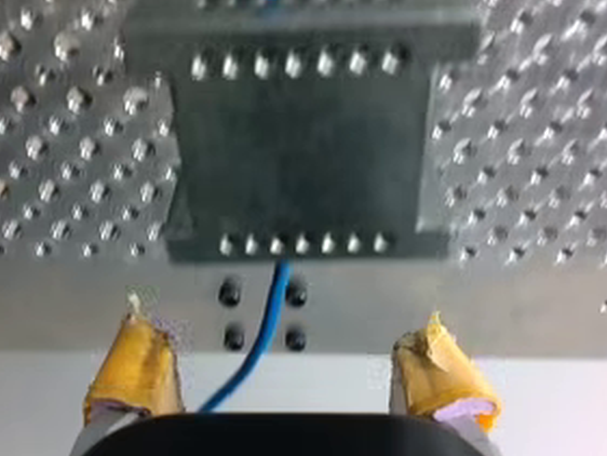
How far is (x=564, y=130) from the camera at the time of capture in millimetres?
243

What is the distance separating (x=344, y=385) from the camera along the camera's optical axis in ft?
1.114

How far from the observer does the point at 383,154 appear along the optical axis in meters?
0.093

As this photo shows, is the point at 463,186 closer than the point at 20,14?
No

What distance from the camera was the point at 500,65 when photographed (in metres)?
0.228

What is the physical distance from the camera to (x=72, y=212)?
26.3 cm

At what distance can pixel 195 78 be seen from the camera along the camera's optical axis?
85 mm

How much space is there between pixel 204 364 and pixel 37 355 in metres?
0.084

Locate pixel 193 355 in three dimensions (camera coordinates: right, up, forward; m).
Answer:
(-0.055, -0.064, 0.321)

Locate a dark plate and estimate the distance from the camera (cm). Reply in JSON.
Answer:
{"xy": [301, 156], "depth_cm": 9.4}

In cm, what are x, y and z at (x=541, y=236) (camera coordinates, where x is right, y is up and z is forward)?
(9.8, -0.4, 27.5)

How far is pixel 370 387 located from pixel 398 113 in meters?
0.273

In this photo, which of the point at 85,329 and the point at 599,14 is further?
the point at 85,329

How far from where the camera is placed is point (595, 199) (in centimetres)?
26.2

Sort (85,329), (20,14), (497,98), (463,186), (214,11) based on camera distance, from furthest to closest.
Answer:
(85,329) → (463,186) → (497,98) → (20,14) → (214,11)

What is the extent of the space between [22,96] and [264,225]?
0.547ft

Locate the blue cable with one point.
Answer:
[279, 292]

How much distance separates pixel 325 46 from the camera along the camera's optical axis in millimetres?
82
